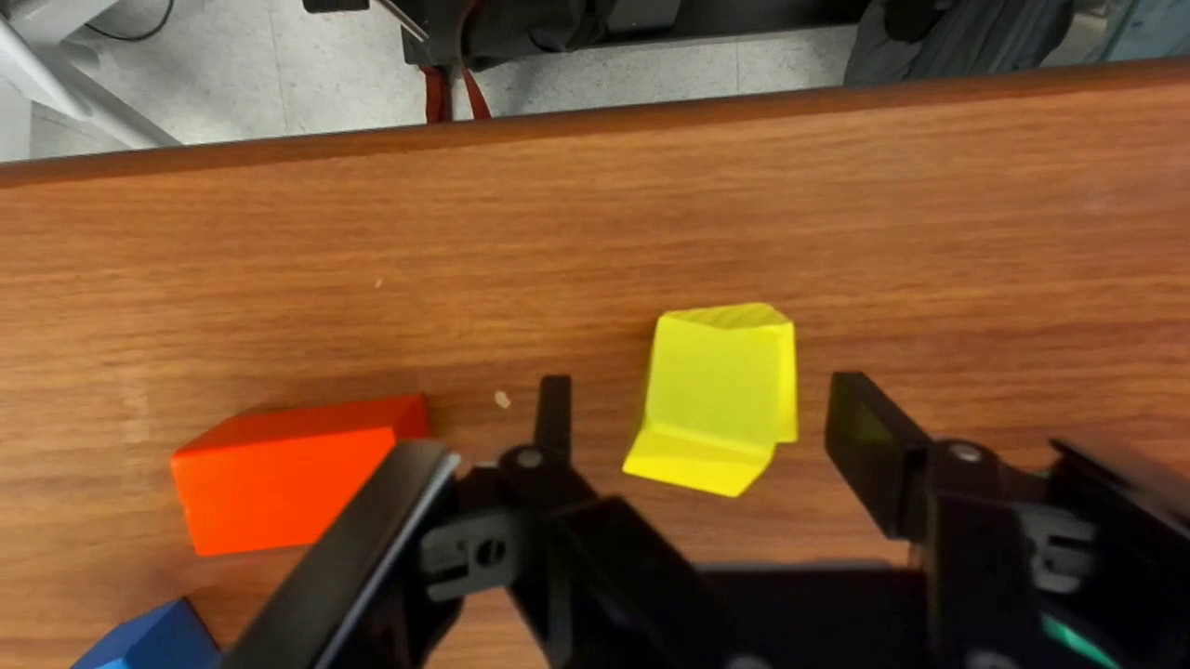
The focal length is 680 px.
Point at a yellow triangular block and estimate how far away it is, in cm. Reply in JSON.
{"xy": [715, 383], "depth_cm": 16.7}
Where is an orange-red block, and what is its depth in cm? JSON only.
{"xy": [292, 479], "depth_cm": 17.6}
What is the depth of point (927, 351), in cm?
19.4
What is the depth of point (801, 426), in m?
0.201
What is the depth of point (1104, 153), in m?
0.180
